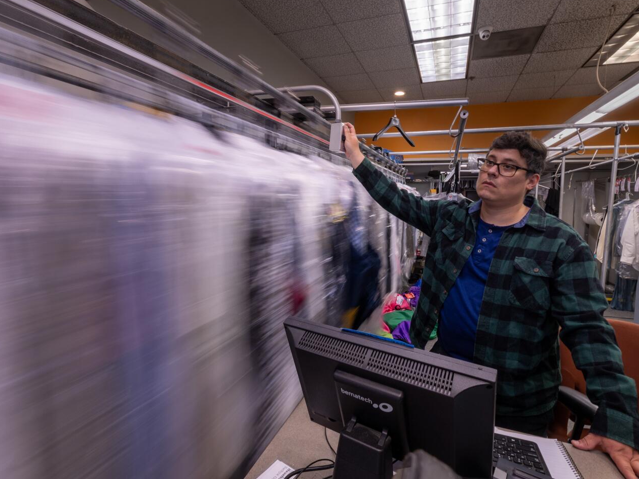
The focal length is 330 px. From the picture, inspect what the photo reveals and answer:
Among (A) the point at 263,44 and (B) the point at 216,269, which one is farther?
(A) the point at 263,44

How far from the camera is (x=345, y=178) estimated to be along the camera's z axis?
1445mm

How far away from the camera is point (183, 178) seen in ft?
1.91

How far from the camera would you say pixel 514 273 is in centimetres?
112

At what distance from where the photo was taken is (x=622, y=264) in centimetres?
399

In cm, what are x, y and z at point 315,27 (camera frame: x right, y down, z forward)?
(-4, -202, 313)

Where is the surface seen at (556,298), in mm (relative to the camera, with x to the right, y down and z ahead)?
(769, 192, 1086)

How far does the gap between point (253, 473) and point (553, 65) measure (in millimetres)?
5075

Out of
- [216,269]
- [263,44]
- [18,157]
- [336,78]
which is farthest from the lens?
[336,78]

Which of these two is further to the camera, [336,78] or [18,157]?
[336,78]

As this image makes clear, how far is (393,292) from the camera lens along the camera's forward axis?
2.24 meters

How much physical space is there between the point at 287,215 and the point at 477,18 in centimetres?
317

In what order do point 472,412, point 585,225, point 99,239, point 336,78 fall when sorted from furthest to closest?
point 585,225 > point 336,78 > point 472,412 > point 99,239

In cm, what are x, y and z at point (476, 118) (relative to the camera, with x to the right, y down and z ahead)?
(260, -201, 552)

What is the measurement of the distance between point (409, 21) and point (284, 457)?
11.5 feet

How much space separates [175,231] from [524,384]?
1229mm

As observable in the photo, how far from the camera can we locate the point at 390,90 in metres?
4.82

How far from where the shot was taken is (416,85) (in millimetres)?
4651

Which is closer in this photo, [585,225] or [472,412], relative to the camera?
[472,412]

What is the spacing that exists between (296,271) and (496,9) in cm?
315

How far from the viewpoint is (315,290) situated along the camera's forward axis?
3.76ft

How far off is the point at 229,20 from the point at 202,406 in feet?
9.41

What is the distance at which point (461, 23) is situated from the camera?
10.0 feet
